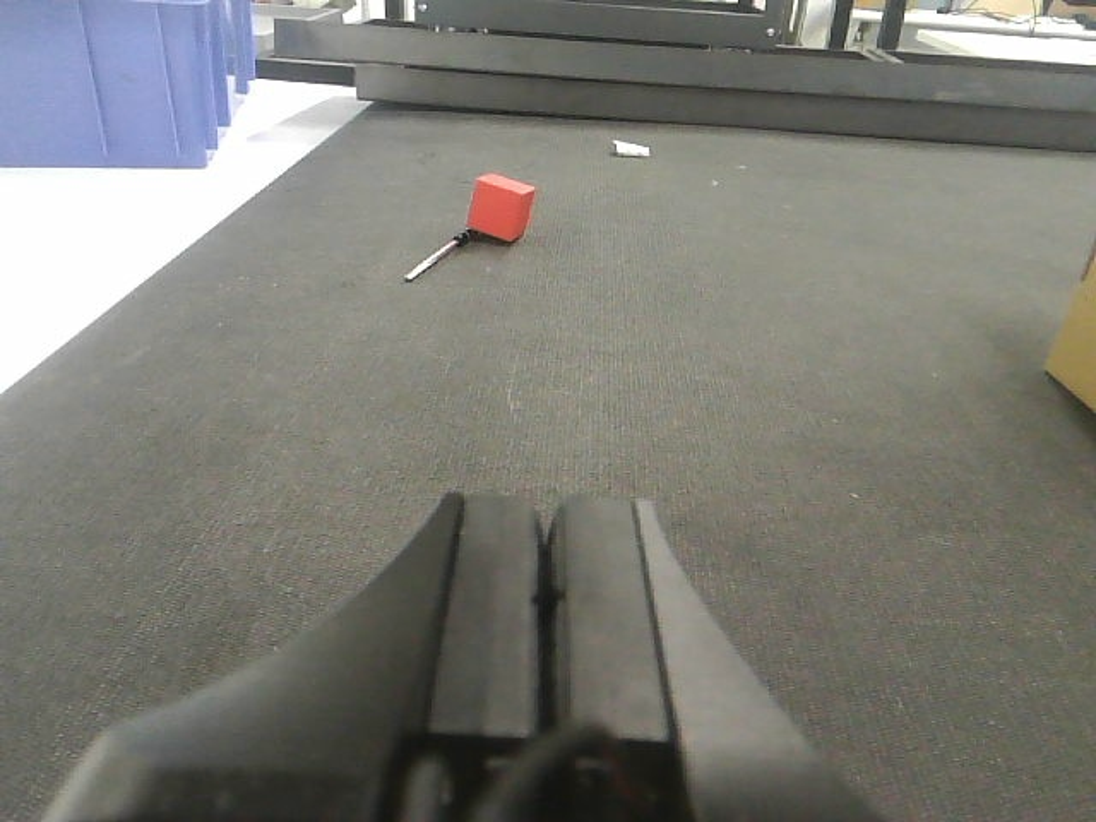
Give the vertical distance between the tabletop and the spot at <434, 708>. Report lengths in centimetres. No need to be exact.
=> Its height is 14cm.
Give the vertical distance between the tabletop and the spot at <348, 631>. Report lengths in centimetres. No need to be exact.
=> Its height is 14cm.
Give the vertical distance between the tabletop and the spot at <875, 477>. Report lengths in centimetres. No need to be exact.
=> It's 0cm up.
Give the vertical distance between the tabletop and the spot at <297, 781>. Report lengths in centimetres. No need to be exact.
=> It's 15cm up.
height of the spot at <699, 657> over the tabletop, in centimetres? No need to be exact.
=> Its height is 14cm.
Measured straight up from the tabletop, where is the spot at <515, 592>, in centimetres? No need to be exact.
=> It's 14cm up.
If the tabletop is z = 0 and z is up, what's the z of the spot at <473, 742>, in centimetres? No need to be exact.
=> It's 14cm up.
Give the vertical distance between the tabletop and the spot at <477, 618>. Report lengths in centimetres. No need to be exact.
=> It's 14cm up.
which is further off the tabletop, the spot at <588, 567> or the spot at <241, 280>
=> It's the spot at <588, 567>.
